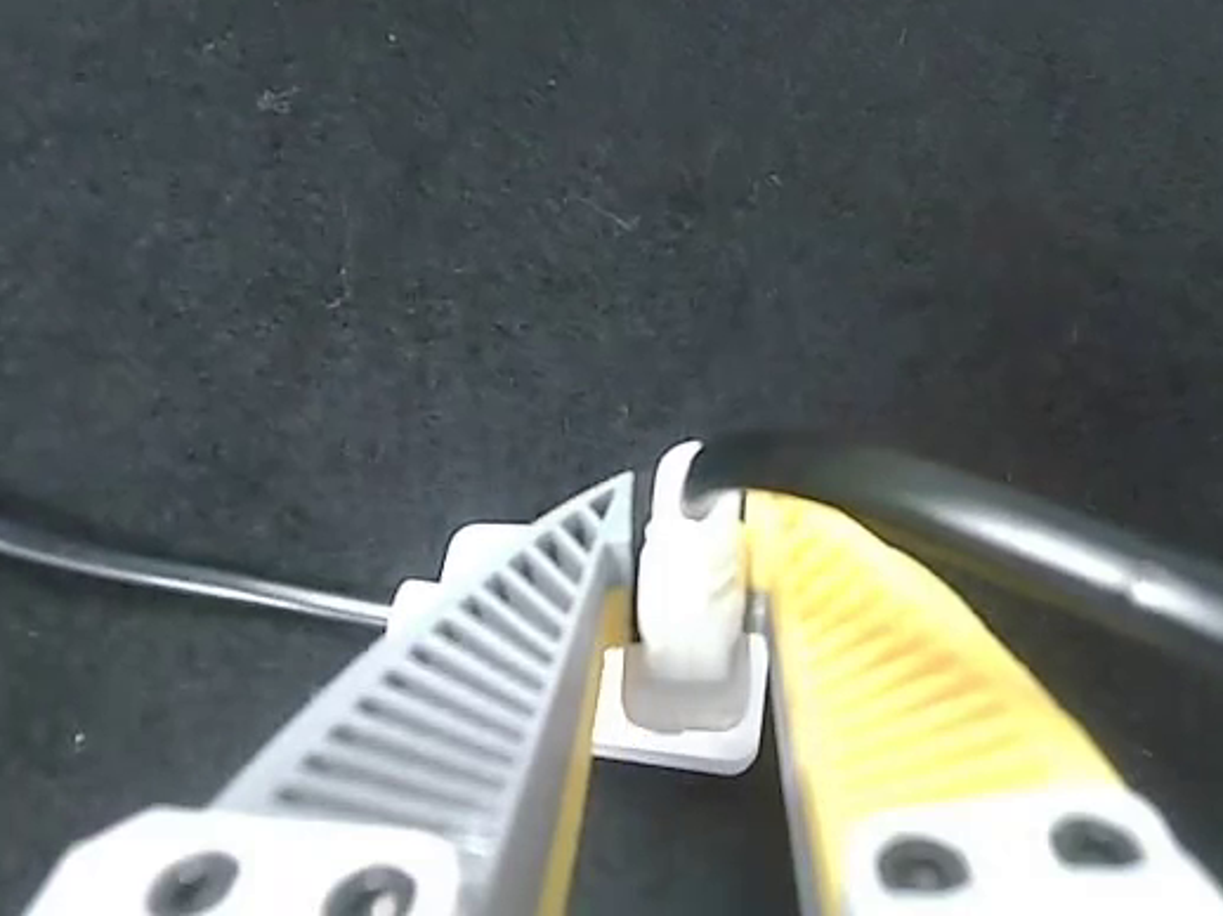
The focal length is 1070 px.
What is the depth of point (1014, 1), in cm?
24.2
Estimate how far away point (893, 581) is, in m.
0.105
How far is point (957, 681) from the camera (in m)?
0.091
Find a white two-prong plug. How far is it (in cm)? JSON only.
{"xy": [690, 614], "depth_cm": 11.5}
